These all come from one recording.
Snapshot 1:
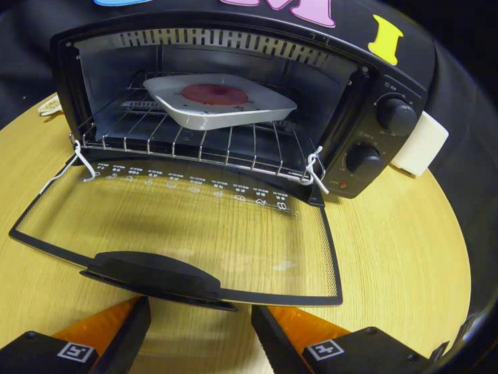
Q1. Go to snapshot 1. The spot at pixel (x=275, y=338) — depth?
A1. Around 8.8 cm.

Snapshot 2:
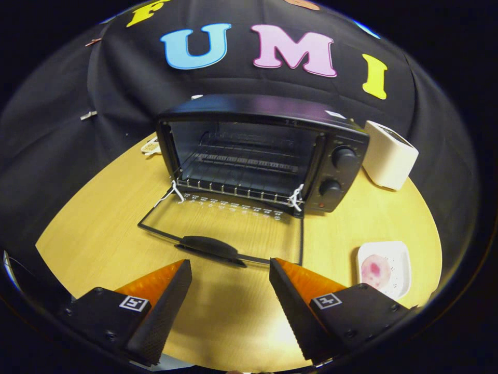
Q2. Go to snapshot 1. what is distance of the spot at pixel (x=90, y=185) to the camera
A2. Around 18.7 cm.

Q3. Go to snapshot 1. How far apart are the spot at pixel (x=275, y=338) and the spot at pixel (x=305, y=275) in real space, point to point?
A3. Around 9.8 cm.

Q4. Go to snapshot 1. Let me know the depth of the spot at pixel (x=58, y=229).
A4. Around 14.0 cm.

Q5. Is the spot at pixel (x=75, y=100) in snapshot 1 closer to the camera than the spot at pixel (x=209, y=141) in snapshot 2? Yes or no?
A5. Yes.

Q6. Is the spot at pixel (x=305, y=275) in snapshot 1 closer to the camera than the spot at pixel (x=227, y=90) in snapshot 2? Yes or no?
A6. Yes.

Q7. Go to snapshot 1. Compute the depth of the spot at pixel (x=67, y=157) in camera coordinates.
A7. Around 20.8 cm.

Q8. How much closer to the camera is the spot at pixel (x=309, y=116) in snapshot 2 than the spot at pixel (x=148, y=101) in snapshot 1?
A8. 3.7 cm.

